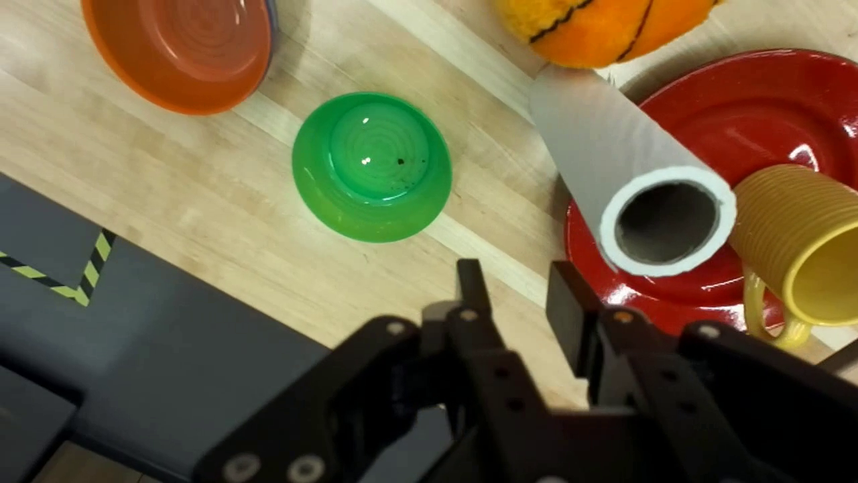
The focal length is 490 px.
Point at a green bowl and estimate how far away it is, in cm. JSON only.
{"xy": [371, 155], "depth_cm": 39.9}
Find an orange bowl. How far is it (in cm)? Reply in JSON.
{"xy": [183, 47], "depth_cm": 35.8}
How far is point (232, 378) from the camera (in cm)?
194.2
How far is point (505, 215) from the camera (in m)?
0.421
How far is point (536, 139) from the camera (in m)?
0.389
